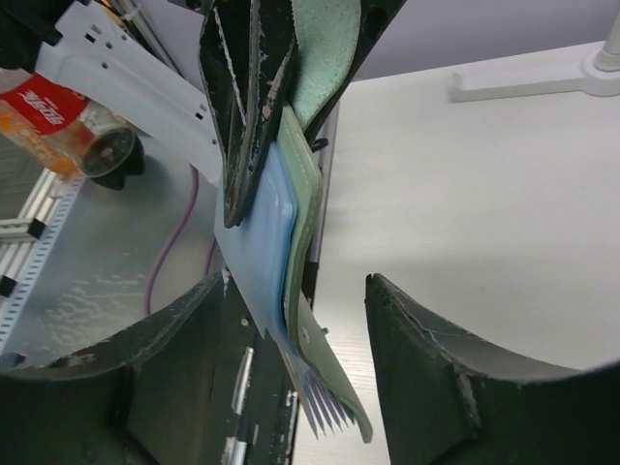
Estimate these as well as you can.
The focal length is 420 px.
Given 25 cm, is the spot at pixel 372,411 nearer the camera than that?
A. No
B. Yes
A. No
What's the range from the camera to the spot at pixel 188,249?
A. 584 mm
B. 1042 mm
A. 584 mm
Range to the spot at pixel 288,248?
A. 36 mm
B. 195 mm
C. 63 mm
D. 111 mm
D. 111 mm
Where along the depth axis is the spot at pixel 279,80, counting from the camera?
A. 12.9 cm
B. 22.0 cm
A. 12.9 cm
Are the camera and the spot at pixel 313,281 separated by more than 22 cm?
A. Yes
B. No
A. Yes
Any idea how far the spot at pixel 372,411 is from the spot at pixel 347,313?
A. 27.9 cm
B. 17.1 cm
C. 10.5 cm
C. 10.5 cm
